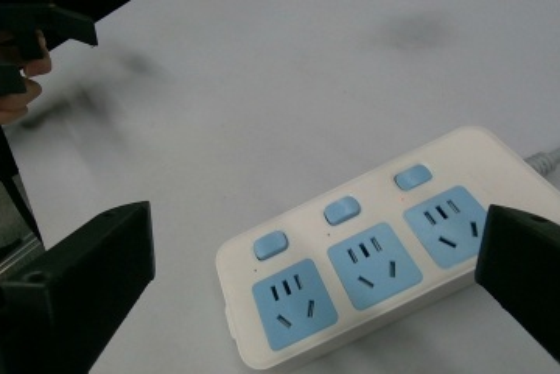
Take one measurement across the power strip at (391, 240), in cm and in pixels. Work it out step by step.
Physical span ≈ 16.5 cm
Edges: (227, 320), (534, 172)
Span in pixels = √((534 - 227)² + (320 - 172)²) = 341 px
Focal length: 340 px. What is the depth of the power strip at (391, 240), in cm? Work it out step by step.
Depth = focal length · physical span / span in pixels = 340 · 16.5 / 341 = 16.5 cm
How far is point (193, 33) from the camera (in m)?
0.396
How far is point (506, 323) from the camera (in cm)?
15.6
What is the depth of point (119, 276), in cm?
7.6
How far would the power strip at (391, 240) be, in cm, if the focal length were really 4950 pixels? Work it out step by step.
Depth = focal length · physical span / span in pixels = 4950 · 16.5 / 341 = 239.5 cm
